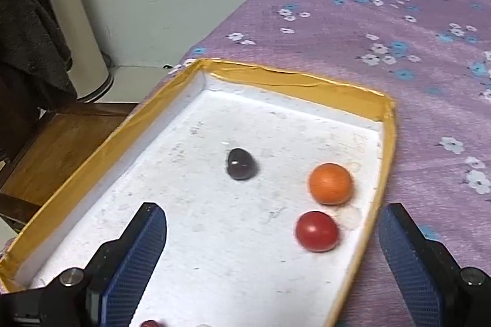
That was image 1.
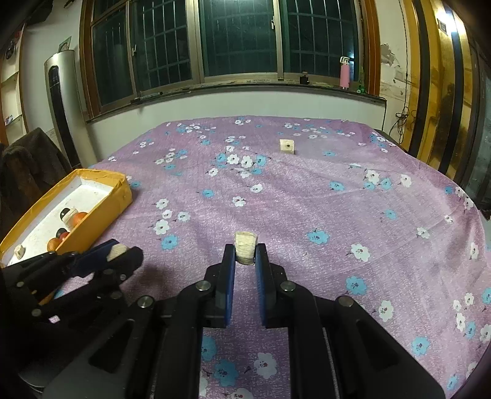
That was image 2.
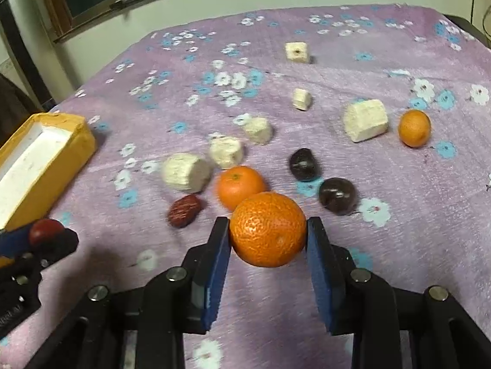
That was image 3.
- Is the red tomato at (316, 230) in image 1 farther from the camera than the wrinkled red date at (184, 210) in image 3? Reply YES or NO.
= YES
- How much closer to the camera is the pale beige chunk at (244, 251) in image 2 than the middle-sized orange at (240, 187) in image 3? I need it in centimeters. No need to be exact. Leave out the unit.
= 6
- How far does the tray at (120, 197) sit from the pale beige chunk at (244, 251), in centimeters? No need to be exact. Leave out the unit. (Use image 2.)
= 22
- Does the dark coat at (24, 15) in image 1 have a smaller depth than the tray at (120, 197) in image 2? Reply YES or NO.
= NO
